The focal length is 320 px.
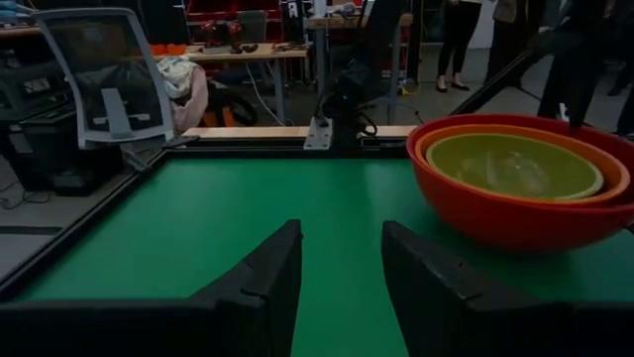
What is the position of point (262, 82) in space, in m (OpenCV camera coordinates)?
(-0.583, -1.004, 3.258)

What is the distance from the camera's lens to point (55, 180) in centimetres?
219.8

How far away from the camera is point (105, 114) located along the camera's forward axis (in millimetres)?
1741

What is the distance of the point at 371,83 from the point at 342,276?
335mm

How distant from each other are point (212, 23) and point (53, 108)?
138.6cm

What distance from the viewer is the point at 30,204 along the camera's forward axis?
214.4 cm

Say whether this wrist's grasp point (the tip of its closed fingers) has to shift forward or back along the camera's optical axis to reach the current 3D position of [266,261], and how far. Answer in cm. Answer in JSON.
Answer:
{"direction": "back", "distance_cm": 3.5}

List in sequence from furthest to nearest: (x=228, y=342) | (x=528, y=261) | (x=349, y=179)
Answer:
(x=349, y=179) → (x=528, y=261) → (x=228, y=342)

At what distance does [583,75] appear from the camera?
1.164 feet

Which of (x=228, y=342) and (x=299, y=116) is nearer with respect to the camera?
(x=228, y=342)

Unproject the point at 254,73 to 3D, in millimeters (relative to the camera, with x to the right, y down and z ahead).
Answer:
(-659, -1088, 3237)

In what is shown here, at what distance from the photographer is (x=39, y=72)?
2932 millimetres

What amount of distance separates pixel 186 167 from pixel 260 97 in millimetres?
2621

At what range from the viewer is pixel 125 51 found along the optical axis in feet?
5.42

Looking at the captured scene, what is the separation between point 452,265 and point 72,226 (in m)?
0.53

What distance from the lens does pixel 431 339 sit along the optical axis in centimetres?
7.1

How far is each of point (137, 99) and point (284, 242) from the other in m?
1.97

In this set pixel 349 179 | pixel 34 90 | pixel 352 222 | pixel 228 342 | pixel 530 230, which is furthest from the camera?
pixel 34 90

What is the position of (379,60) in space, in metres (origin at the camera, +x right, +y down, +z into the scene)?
(0.101, -0.200, 0.532)

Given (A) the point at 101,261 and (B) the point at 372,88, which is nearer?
(A) the point at 101,261

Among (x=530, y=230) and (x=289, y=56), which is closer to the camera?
(x=530, y=230)

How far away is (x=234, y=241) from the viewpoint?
1.384ft

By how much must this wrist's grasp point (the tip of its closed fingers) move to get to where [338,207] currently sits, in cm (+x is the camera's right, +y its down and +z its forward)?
(1.8, 2.0, 36.8)

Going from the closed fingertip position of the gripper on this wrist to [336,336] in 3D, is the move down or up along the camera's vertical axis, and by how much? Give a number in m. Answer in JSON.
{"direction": "down", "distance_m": 0.124}

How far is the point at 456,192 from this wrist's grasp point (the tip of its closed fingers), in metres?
0.24

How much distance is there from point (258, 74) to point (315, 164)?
9.550ft

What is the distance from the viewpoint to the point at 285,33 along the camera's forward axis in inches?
122.70
